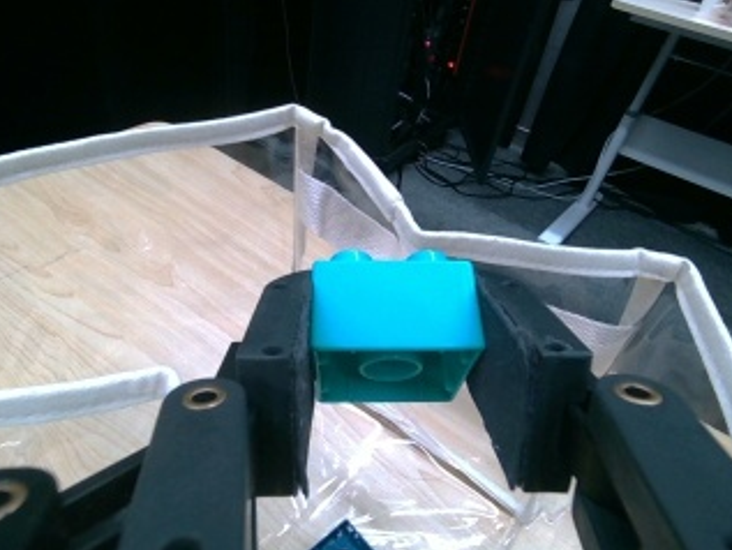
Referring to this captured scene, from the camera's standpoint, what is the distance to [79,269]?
411mm

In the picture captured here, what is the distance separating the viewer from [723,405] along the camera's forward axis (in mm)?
144

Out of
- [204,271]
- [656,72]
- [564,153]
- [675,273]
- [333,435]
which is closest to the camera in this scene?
[675,273]

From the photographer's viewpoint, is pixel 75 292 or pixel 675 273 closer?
pixel 675 273

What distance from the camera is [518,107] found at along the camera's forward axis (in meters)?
1.99

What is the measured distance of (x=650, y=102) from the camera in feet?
5.52

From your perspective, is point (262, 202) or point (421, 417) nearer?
point (421, 417)

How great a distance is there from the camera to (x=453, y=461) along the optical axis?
33.2 centimetres

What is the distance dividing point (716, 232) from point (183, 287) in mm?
2036

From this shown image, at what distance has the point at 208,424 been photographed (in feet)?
0.20

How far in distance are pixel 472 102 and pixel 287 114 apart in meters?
1.79

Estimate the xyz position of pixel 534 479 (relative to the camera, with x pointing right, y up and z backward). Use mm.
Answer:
(26, -32, -79)

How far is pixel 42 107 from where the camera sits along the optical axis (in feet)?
4.09

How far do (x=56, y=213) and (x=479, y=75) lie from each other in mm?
1676

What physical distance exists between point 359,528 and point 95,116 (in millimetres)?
1440

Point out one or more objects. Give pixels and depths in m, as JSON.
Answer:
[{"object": "turquoise brick", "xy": [393, 329], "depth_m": 0.095}]

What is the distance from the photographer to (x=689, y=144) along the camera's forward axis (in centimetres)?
161.4

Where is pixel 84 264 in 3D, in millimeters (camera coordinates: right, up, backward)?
(-239, 9, -417)
